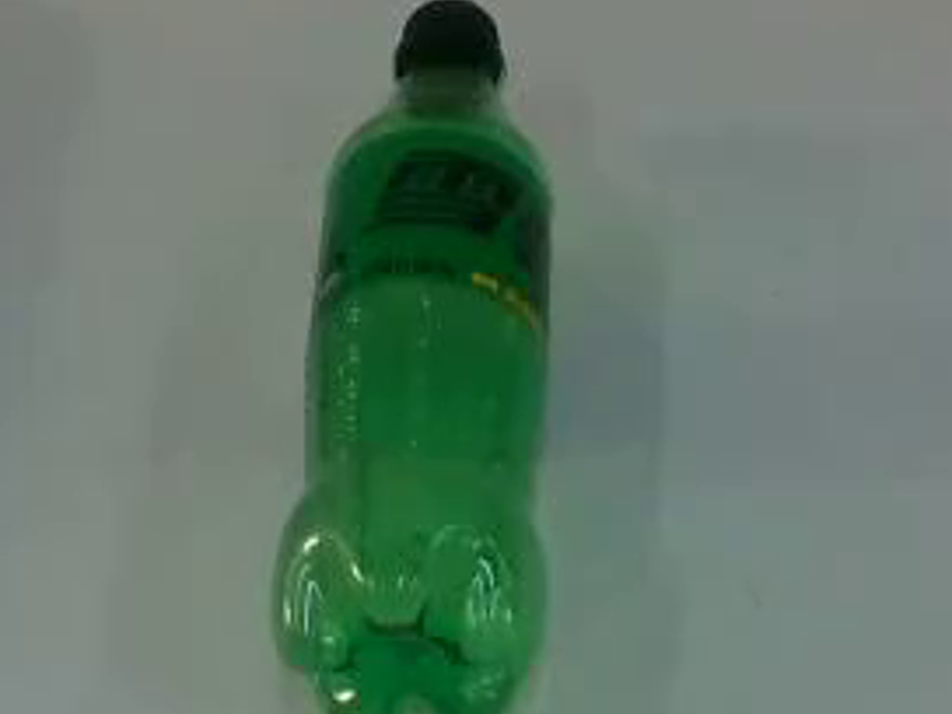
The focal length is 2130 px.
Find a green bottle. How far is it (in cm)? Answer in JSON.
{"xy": [411, 575], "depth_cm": 45.5}
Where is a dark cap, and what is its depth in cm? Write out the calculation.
Pixel: (449, 33)
Edge pixels: (405, 35), (499, 41)
Span in the image = sqrt((499 - 405)**2 + (41 - 35)**2) = 94 px
Actual span ~ 2.6 cm
Distance from the camera = focal length * actual span / span in the image = 2130 * 2.6 / 94 = 58.9 cm
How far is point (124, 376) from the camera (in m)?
0.576
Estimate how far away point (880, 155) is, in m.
0.617
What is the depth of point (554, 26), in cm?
66.9
